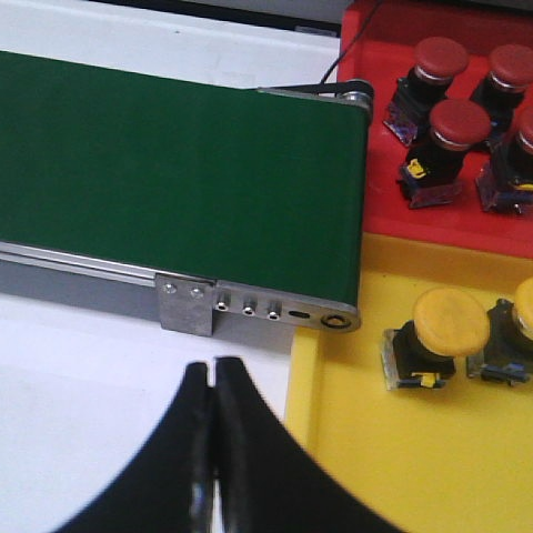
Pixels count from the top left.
Which direction would be a mistaken instruction for sliding from the yellow button seen at (x=451, y=321) over to the metal bracket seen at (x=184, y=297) in this image, left or right? Answer: right
Suppose someone exchanges the positions of the metal bracket and the yellow button seen at (x=451, y=321); where would the metal bracket sit relative to the yellow button seen at (x=451, y=321) in the photo, right or left? Answer: right
If the two vertical halves of the frame changed places, would the part of the yellow tray seen at (x=469, y=455) be found to the left of the centre line? Answer: yes
